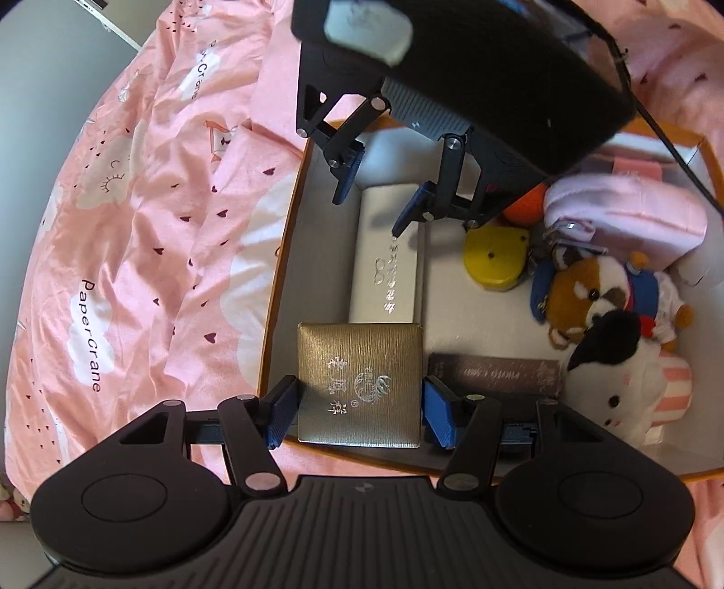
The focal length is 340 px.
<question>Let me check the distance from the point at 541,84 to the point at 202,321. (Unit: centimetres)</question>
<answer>Roughly 33 centimetres.</answer>
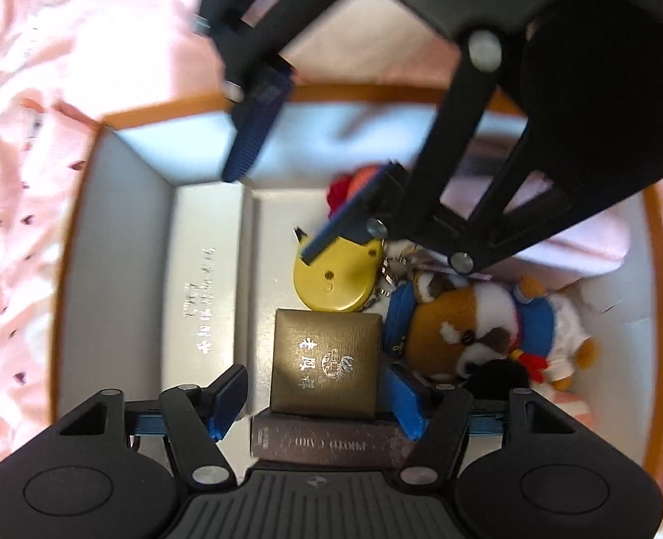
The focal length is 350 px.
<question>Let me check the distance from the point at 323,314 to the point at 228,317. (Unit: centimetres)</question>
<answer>Roughly 9 centimetres.</answer>
